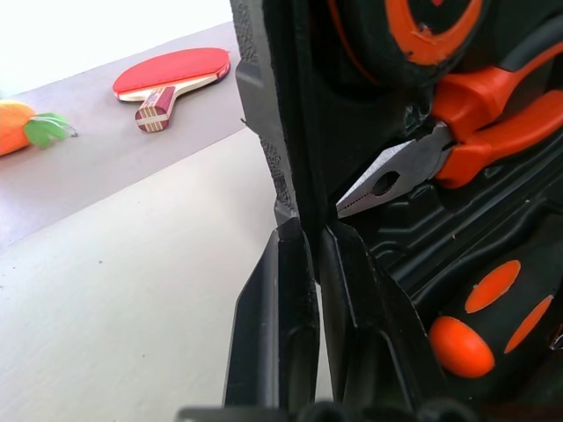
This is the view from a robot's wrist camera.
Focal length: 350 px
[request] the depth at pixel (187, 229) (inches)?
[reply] Pixel (187, 229) sits about 7.6 in away.
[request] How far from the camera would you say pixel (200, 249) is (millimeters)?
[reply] About 180 mm from the camera.
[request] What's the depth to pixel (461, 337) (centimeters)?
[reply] Around 11.1 cm.
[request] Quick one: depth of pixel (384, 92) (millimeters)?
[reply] Maybe 90 mm.
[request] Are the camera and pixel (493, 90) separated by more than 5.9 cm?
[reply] Yes.
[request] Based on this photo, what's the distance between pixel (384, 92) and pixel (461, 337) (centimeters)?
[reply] They're about 8.1 cm apart.
